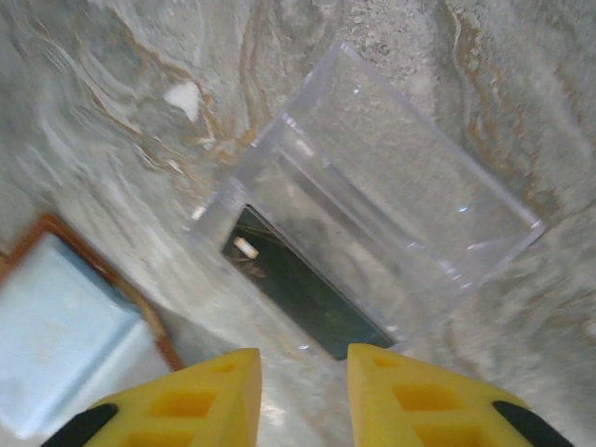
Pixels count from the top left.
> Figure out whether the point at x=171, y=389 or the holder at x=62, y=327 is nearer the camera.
the point at x=171, y=389
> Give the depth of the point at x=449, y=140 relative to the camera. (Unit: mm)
around 194 mm
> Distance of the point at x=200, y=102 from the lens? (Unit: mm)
around 204 mm
